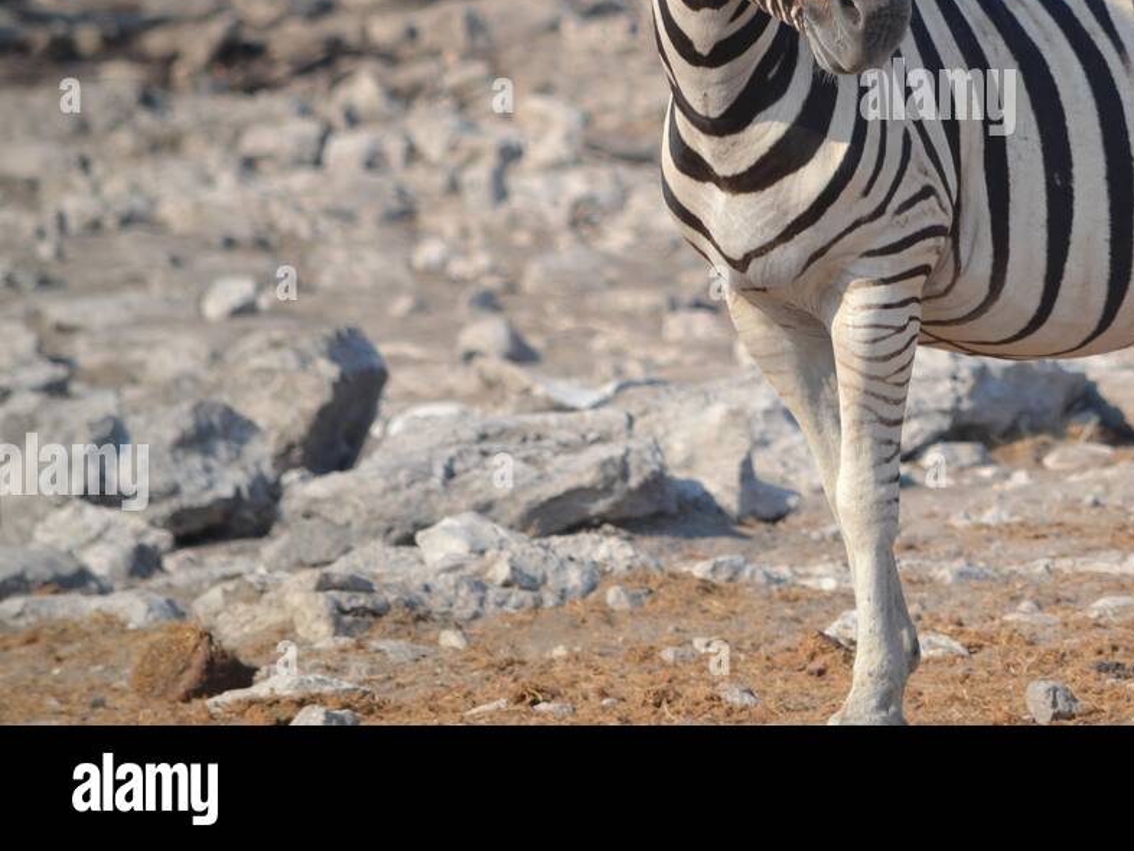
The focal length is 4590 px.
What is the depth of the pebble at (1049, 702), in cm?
1174.2
